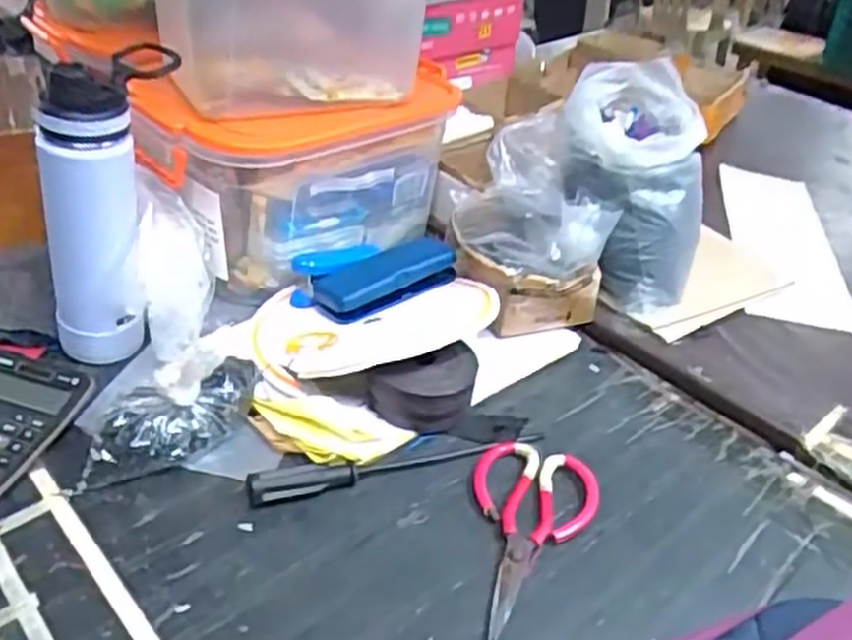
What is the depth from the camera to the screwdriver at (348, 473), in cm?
64.4
